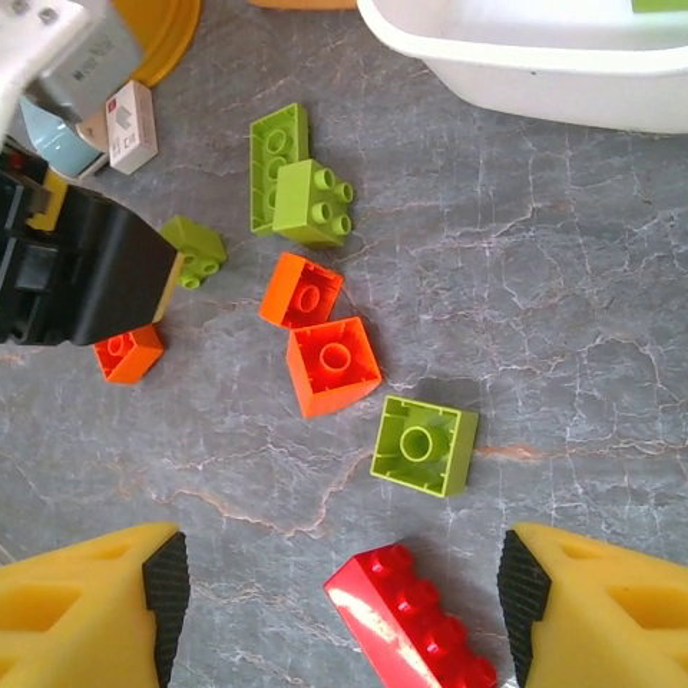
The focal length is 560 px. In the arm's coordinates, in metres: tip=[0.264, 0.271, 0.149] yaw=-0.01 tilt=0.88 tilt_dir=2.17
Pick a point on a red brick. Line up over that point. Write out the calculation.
Red brick: pixel (407, 631)
Going straight down, the gripper lands at: (552, 508)
Offset right in the picture ≈ -0.044 m
Offset up in the picture ≈ -0.040 m
Picture right, in the arm's axes = (cos(yaw), sin(yaw)) = (cos(-0.01), sin(-0.01)) = (1.000, -0.010)
Picture up, in the arm's axes = (-sin(yaw), cos(yaw)) = (0.010, 1.000)
Move = offset right × picture right + offset up × picture up = -0.044 × (1.000, -0.010) + (-0.040) × (0.010, 1.000) = (-0.044, -0.040) m
Target = tip + move = (0.264, 0.271) + (-0.044, -0.040) = (0.220, 0.231) m
Length of the move = √((-0.044)² + (-0.040)²) = 0.059 m
Lined up before the move (within 0.02 m)? 0.059 ≥ 0.02, so no
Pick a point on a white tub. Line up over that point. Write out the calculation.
White tub: pixel (565, 65)
Going straight down, the gripper lands at: (552, 508)
Offset right in the picture ≈ 0.032 m
Offset up in the picture ≈ 0.122 m
Picture right, in the arm's axes = (cos(yaw), sin(yaw)) = (cos(-0.01), sin(-0.01)) = (1.000, -0.010)
Picture up, in the arm's axes = (-sin(yaw), cos(yaw)) = (0.010, 1.000)
Move = offset right × picture right + offset up × picture up = 0.032 × (1.000, -0.010) + 0.122 × (0.010, 1.000) = (0.033, 0.122) m
Target = tip + move = (0.264, 0.271) + (0.033, 0.122) = (0.297, 0.393) m
Length of the move = √(0.033² + 0.122²) = 0.126 m
Lined up before the move (within 0.02 m)? 0.126 ≥ 0.02, so no
